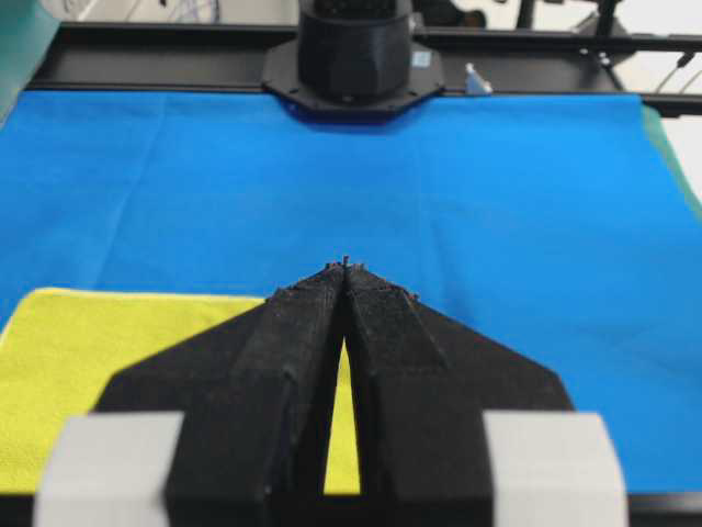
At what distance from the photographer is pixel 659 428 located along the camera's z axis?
3.46 inches

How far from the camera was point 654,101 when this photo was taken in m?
0.652

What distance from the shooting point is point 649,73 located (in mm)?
752

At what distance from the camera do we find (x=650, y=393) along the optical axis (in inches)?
3.56

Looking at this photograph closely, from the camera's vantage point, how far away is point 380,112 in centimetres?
62.1

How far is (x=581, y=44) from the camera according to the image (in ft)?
2.403

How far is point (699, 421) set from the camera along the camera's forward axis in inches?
3.47

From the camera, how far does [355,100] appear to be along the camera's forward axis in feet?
2.066
